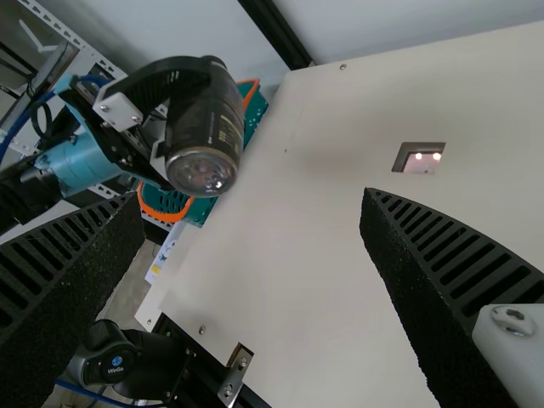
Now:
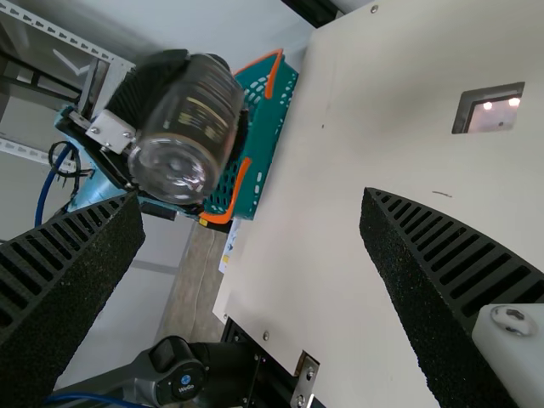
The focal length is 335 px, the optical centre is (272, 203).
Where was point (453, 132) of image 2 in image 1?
[392, 170]
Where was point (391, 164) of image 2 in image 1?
[340, 189]
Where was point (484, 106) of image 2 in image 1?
[416, 156]
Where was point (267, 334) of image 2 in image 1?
[203, 328]
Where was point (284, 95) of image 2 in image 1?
[254, 119]
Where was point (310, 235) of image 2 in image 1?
[260, 241]
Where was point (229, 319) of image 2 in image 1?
[162, 315]
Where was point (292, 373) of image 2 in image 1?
[225, 364]
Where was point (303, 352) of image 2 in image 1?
[239, 344]
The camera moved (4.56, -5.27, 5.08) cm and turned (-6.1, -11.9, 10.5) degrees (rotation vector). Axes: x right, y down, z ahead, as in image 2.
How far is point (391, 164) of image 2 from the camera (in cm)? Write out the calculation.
In image 1: (340, 189)
Lens distortion: small
Corrected for the turn = (340, 189) rotated by (6.1, 11.9, -10.5) degrees = (410, 131)
Parallax in y = 131 - 164 = -33 px
Pixels from centre = 131 - 203 = -72 px
Depth = (focal length * move down - pixels from centre * move ahead) / parallax = (335 * (-5.27) - (-72) * 5.08) / (-33) = (-1765.45 - (-365.76)) / (-33) = -1399.69 / (-33) = 42.4 cm
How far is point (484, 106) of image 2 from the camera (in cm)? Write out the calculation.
In image 1: (416, 156)
Lens distortion: small
Corrected for the turn = (416, 156) rotated by (6.1, 11.9, -10.5) degrees = (496, 74)
Parallax in y = 74 - 106 = -32 px
Pixels from centre = 74 - 203 = -129 px
Depth = (focal length * move down - pixels from centre * move ahead) / parallax = (335 * (-5.27) - (-129) * 5.08) / (-32) = (-1765.45 - (-655.32)) / (-32) = -1110.13 / (-32) = 34.7 cm
